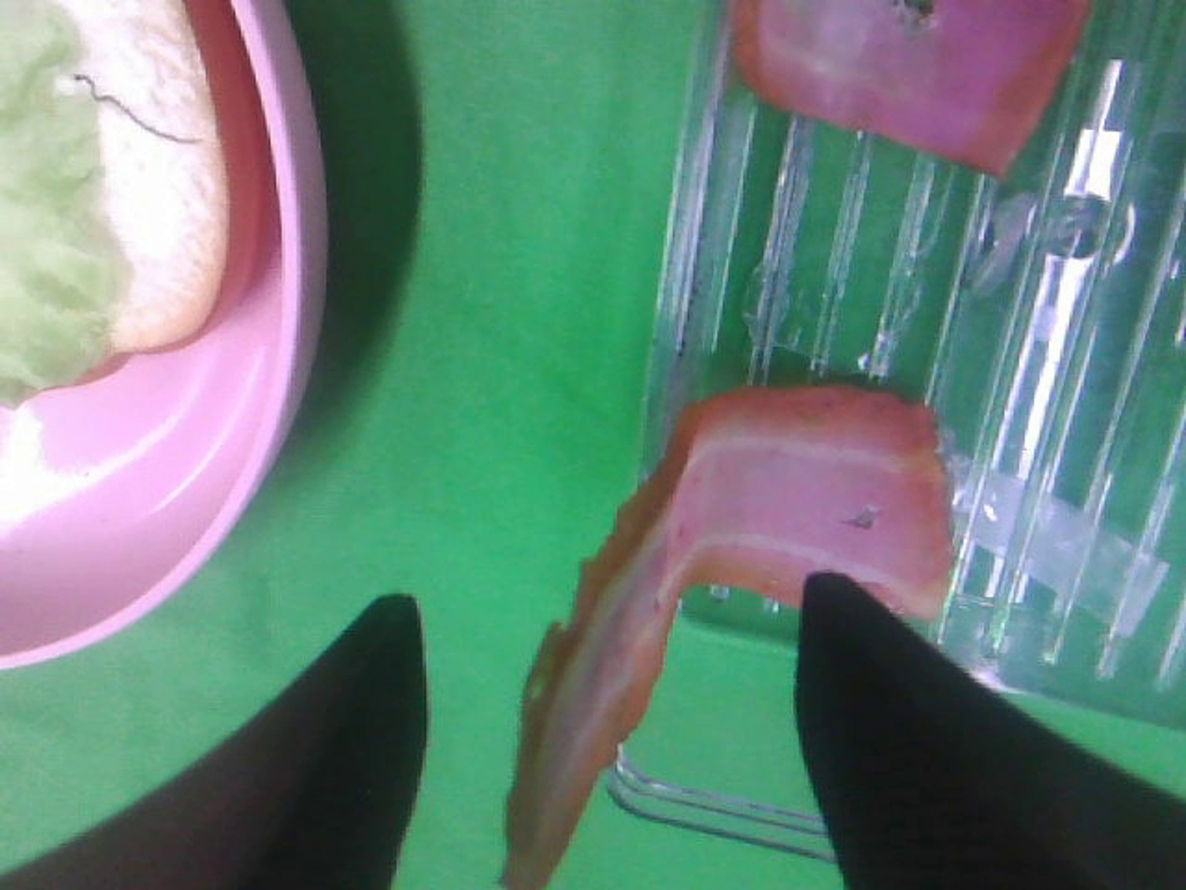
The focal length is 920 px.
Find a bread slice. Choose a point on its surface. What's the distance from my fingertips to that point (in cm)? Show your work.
Where the fingertips would meet: pixel (593, 650), depth ≈ 12.0 cm
Bread slice: pixel (167, 204), depth ≈ 16.9 cm
Forward = object depth − fingertip depth = 16.9 − 12.0 = 4.9 cm
Right of the fingertips ≈ -7.7 cm
Down from the fingertips ≈ -6.8 cm
Straight-line distance = √(forward² + right² + down²) = √(4.9² + (-7.7)² + (-6.8)²) = 11.4 cm
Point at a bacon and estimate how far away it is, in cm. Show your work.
Pixel: (953, 78)
Opposite edges: (753, 88), (1055, 88)
Size in the image = 1055 − 753 = 302 px
Actual size ≈ 4.9 cm
Distance from the camera = focal length × actual size ÷ size in the image = 920 × 4.9 ÷ 302 = 14.9 cm
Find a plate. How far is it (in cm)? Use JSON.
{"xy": [134, 468], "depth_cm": 20.5}
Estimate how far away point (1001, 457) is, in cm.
17.8
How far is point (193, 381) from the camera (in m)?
0.196
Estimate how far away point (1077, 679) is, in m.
0.189
